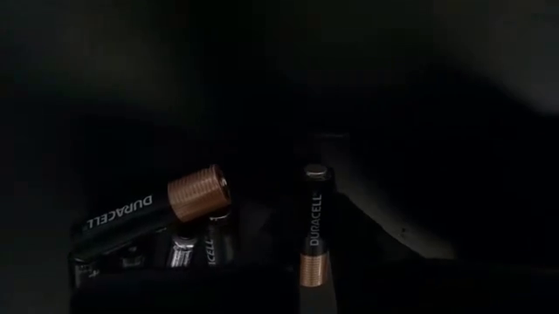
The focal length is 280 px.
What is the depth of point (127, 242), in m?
0.089
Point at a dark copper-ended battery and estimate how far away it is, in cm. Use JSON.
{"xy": [193, 195], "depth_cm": 8.8}
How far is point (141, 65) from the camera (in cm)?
8.3
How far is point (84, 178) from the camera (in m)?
0.092
